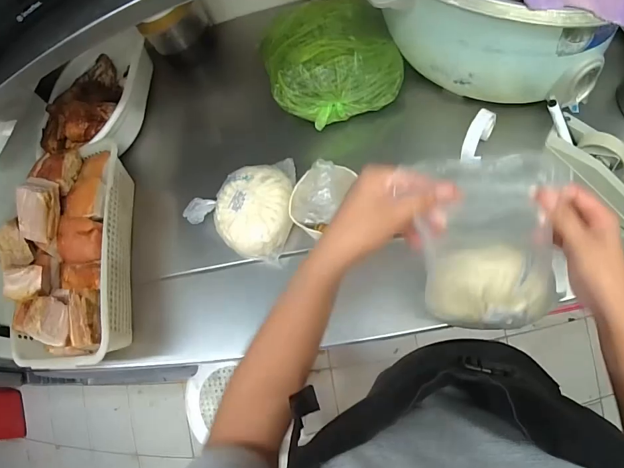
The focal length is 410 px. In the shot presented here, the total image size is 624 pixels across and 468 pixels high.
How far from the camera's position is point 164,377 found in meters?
1.285

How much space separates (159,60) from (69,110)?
0.248 m

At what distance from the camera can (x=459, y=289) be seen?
387mm

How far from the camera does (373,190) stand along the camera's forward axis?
0.349 metres

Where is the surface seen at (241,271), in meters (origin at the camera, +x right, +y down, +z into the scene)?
(-0.111, 0.057, 0.632)

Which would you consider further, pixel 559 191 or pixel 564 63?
pixel 564 63

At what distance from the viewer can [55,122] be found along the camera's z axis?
2.401 feet

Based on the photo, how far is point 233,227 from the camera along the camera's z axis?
0.613m

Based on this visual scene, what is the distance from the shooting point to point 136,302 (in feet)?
2.205

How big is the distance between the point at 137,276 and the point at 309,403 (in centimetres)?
52.6

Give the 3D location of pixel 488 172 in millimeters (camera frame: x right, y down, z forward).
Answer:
(146, -52, 317)

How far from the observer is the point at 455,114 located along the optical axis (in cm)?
64.3

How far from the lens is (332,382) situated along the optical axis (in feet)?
4.346

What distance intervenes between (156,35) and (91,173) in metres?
0.312

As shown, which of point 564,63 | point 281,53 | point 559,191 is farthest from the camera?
point 281,53

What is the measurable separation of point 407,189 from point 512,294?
0.149 meters

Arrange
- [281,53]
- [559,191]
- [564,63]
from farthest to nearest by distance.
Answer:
1. [281,53]
2. [564,63]
3. [559,191]

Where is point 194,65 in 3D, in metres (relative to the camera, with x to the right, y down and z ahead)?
(-0.278, -0.371, 0.836)

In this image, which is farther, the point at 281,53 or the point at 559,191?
the point at 281,53

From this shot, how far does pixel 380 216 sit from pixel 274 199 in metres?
0.283

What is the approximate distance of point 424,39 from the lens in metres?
0.532

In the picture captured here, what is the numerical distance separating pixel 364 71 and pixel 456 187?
13.59 inches
